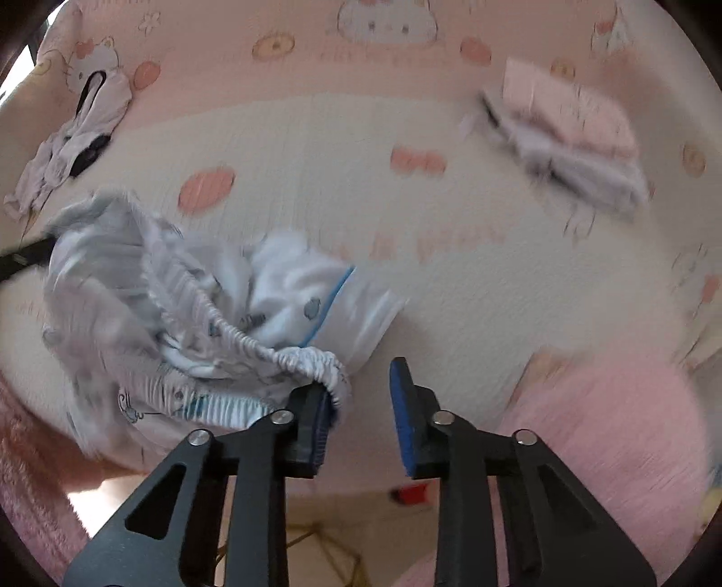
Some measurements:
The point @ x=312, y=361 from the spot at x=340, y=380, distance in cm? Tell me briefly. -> 1.2 centimetres
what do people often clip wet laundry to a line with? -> clothes pegs
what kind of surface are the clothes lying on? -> they're on a pale surface with a pink border and cartoon cat prints.
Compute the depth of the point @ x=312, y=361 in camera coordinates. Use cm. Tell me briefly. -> Estimated at 9.7 centimetres.
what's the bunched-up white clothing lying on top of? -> it's on top of the pale cover with the cartoon cat and bow prints.
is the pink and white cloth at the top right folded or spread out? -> folded up
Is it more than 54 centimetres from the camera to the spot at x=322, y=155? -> no
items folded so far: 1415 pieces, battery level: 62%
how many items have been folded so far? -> 1415 pieces have been folded so far.
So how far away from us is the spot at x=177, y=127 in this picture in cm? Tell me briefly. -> Close to 24.1 centimetres.
